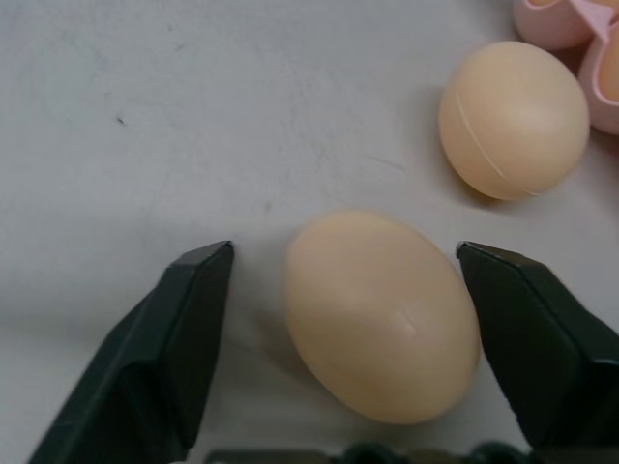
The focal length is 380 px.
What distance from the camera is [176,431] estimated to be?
0.067m

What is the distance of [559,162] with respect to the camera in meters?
0.102

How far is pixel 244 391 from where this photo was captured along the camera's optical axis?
8.9 centimetres

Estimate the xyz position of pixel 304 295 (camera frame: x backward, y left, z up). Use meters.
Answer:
(-0.078, 0.001, -0.013)

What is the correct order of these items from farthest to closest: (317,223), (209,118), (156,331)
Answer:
1. (209,118)
2. (317,223)
3. (156,331)

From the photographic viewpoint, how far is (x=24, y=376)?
0.083 m

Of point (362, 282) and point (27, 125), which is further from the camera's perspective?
point (27, 125)

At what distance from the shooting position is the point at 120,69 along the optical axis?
0.117 meters

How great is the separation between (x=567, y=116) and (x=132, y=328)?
0.381 feet

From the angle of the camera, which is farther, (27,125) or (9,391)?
(27,125)

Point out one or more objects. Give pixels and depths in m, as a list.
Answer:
- loose pale orange-tan oval egg (381,314): 0.073 m

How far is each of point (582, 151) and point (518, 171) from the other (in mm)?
21

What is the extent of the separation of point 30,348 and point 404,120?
0.124 m

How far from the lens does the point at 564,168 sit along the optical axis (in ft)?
0.338

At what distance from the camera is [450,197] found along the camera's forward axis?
0.398 ft

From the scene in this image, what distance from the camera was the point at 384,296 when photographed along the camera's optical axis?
0.074m

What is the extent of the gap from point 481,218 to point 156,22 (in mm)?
126

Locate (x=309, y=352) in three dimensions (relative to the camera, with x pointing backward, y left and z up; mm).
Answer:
(-80, 0, -25)
